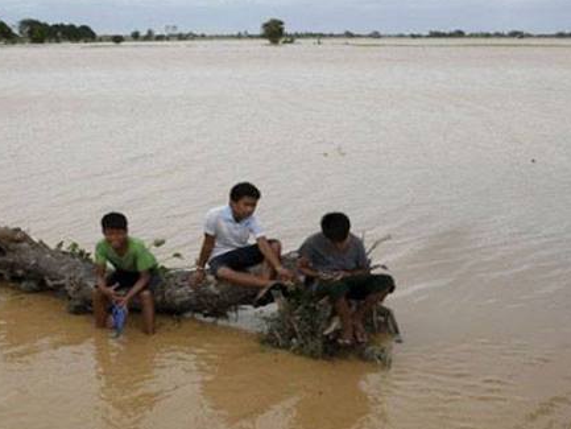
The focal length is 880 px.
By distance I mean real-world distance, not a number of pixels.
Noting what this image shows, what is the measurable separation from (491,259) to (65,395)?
15.7ft

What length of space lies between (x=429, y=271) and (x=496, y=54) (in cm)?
5079

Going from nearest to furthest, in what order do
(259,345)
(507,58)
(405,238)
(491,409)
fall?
(491,409) < (259,345) < (405,238) < (507,58)

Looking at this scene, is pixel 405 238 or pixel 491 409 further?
pixel 405 238

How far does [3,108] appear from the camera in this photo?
2254 centimetres

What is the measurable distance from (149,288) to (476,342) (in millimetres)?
2612

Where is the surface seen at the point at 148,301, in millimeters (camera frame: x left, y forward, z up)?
(1092, 6925, -693)

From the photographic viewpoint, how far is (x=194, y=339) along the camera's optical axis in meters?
6.81

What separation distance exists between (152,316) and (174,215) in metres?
3.71

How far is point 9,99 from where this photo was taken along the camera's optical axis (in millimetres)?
25053

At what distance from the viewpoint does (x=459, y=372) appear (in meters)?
5.99

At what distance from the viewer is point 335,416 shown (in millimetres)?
5353

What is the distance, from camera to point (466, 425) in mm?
5144

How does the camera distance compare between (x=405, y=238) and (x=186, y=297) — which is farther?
(x=405, y=238)

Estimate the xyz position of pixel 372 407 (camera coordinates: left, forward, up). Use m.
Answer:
(-0.54, 5.47, -1.21)

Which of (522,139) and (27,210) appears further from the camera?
(522,139)

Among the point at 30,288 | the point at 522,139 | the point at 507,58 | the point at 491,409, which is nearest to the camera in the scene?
the point at 491,409

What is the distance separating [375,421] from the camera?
5.25m

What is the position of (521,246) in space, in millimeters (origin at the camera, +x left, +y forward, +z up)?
(-2471, 9276, -334)

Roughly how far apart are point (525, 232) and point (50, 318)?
5.31 meters

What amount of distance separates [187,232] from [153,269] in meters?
2.60

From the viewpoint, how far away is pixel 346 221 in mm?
6265

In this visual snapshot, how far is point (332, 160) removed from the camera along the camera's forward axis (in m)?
14.6
